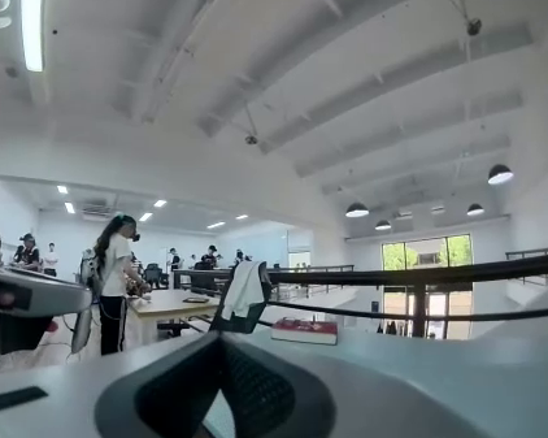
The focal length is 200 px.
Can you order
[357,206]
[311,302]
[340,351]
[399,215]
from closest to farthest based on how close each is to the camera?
[340,351], [357,206], [311,302], [399,215]

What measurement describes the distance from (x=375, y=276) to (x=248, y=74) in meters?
2.933

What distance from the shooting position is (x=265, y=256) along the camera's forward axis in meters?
5.479

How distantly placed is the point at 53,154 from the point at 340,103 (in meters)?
4.560

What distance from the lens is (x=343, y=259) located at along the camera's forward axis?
21.769ft

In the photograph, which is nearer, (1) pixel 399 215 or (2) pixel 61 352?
(2) pixel 61 352

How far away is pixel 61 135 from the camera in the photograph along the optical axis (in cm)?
162.5

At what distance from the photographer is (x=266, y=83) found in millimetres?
2544

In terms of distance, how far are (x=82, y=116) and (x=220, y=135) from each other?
238.9cm

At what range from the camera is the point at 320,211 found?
5948 mm

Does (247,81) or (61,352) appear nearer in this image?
(61,352)

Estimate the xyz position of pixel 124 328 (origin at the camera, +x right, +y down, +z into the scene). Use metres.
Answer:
(-1.145, 0.859, 1.099)

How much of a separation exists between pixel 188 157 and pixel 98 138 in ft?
4.897

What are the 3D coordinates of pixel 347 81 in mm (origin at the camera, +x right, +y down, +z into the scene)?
(1265, -2216, 2894)

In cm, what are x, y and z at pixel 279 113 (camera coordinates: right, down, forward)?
(16.4, -195.3, 350.6)

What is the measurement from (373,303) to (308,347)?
6611 mm

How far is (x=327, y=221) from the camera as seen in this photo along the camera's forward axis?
618.9 cm

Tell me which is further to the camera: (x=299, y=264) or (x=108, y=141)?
(x=299, y=264)

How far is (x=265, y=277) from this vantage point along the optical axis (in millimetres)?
1309

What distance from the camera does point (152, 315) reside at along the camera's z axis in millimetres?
1011

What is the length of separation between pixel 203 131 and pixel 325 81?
2.289 meters

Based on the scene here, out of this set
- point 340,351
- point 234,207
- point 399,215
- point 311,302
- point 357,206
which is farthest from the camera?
point 399,215

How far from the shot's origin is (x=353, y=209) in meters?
4.306
